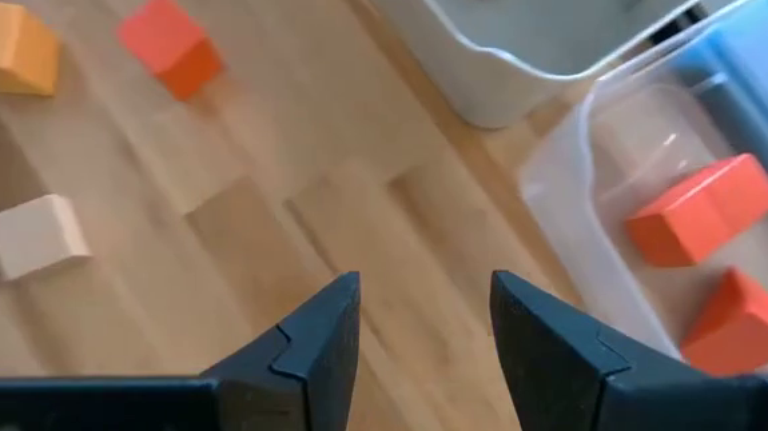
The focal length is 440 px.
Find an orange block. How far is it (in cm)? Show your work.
Pixel: (162, 35)
Edges: (148, 69), (195, 24)
Apparent size = √((195 − 148)² + (69 − 24)²) = 65 px
True size ≈ 2.9 cm
Distance from the camera = focal length × true size ÷ apparent size = 440 × 2.9 ÷ 65 = 19.6 cm
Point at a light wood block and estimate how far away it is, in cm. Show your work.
Pixel: (35, 231)
Edges: (24, 203), (47, 267)
Apparent size = √((47 − 24)² + (267 − 203)²) = 68 px
True size ≈ 3.1 cm
Distance from the camera = focal length × true size ÷ apparent size = 440 × 3.1 ÷ 68 = 20.1 cm
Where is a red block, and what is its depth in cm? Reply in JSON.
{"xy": [723, 199], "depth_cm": 20.8}
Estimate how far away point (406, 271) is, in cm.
21.8
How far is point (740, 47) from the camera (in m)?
0.212
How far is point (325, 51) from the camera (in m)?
0.231
